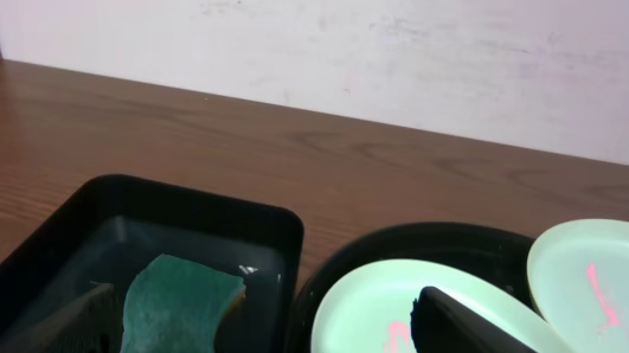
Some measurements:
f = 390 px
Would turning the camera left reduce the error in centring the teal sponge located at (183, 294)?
yes
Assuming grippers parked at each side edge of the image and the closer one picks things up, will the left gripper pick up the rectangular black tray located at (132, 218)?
yes
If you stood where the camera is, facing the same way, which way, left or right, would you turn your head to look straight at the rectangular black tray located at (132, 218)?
left
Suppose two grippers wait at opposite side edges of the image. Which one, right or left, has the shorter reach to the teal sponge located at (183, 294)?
left
